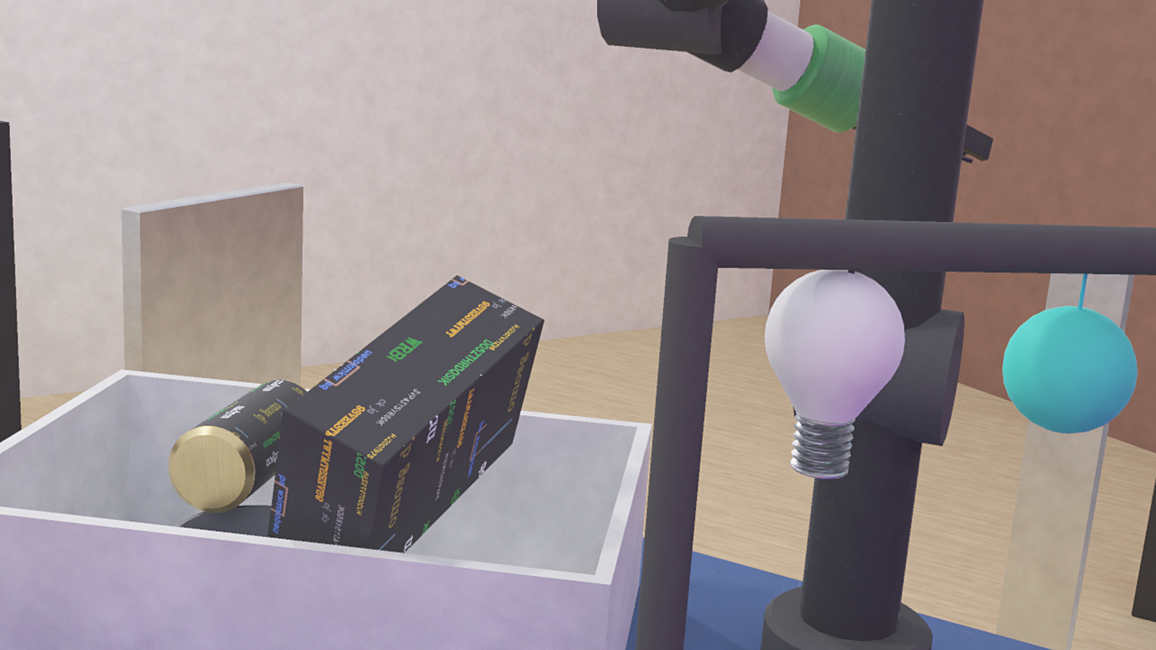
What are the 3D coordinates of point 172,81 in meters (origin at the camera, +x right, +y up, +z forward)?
(-1.151, 0.692, 3.935)

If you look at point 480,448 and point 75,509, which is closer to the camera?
point 480,448

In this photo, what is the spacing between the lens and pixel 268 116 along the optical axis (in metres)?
4.12

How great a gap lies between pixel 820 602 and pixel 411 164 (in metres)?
3.71

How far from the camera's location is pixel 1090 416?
0.60 meters

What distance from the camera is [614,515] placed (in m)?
0.78

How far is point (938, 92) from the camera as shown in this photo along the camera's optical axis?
76.3 cm

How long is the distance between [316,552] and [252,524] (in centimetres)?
14.0

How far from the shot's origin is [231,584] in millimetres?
723

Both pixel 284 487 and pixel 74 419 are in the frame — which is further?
pixel 74 419

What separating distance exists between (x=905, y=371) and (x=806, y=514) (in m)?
2.73

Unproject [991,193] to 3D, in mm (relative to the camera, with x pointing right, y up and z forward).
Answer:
(1343, 427, 4500)

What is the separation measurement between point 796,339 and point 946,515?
10.093 feet

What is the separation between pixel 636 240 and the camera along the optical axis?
500.0cm

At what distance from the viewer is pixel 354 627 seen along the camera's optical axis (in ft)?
2.36

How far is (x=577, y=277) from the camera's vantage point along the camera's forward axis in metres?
4.89

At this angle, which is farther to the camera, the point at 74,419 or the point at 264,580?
the point at 74,419
